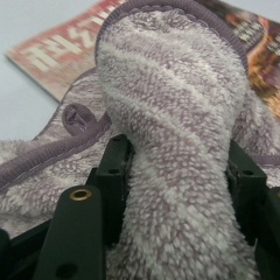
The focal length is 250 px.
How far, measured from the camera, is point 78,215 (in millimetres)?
60

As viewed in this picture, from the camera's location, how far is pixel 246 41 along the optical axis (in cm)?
21.6

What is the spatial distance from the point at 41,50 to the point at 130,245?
0.21 meters

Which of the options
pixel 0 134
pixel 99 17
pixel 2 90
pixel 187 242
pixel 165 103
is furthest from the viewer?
pixel 99 17

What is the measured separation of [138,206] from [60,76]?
0.525 feet

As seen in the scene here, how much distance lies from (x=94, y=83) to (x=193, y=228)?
4.71 inches

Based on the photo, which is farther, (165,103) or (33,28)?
(33,28)

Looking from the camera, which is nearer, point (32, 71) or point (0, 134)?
point (0, 134)

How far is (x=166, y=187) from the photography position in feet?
0.24

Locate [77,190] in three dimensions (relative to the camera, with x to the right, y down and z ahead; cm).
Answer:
(-1.7, 1.4, 7.1)

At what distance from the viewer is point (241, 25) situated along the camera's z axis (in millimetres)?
229

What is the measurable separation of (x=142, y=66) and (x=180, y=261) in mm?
67

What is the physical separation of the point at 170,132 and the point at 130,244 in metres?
0.04

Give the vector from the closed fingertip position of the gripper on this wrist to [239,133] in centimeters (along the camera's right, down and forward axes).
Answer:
(3.6, -1.1, 0.6)

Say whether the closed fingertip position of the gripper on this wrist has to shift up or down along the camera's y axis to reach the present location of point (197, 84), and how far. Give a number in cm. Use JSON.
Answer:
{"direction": "up", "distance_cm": 2.8}

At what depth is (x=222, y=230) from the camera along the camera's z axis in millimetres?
66

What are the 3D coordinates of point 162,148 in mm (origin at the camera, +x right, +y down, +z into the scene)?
(7, 3, 81)

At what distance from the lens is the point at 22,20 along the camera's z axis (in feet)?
0.90

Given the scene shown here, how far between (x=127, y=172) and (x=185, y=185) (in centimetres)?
2.0

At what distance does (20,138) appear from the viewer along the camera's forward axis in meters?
0.17

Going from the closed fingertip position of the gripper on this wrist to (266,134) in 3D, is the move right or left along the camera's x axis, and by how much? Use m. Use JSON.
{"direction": "right", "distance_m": 0.048}

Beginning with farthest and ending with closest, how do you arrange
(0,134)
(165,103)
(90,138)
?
(0,134)
(90,138)
(165,103)

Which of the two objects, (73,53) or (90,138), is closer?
(90,138)

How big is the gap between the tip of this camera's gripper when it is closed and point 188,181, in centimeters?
4.1

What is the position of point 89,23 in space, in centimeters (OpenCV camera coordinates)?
(-4.9, -11.3, 24.7)

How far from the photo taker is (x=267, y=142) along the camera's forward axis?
4.54 inches

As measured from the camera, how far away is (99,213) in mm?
61
